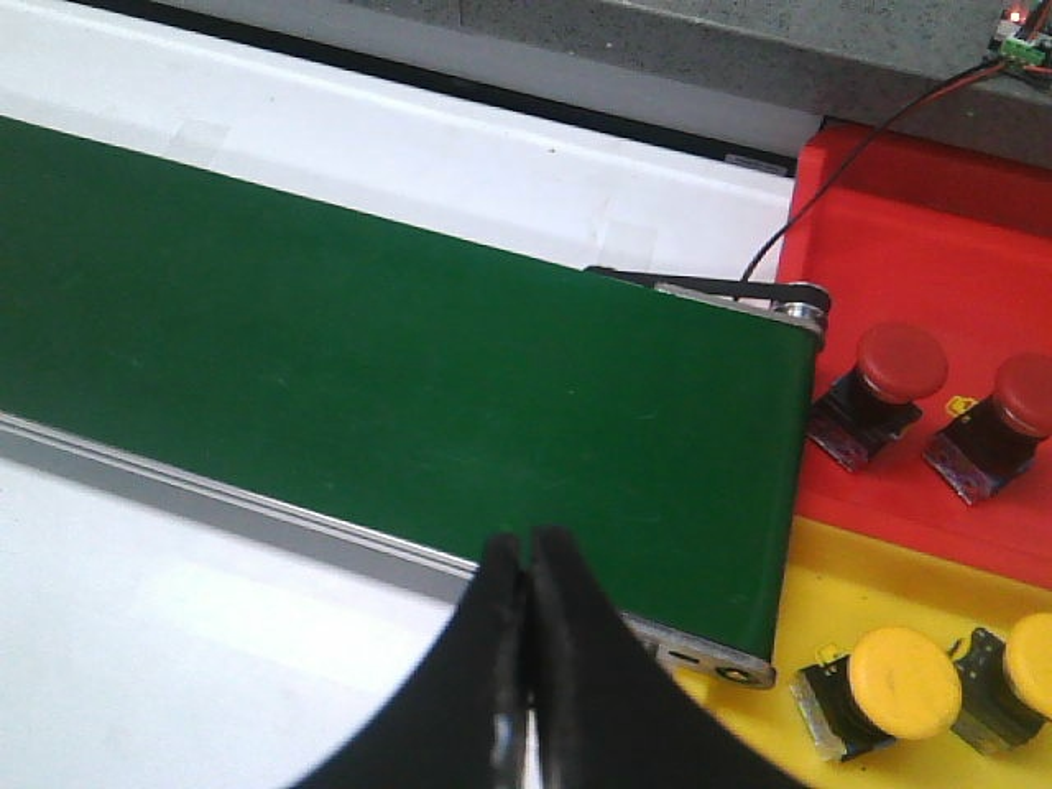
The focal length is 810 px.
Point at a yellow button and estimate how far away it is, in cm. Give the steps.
Position in the image: (904, 681)
Opposite edges: (869, 718), (939, 648)
Size in pixels = √((939 − 869)² + (718 − 648)²) = 99 px
Physical size ≈ 3.6 cm
Distance from the camera = focal length × physical size / size in pixels = 810 × 3.6 / 99 = 29.5 cm
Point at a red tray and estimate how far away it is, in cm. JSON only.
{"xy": [929, 237], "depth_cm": 47.9}
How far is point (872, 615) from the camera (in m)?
0.366
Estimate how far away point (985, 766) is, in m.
0.337
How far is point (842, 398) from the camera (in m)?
0.374
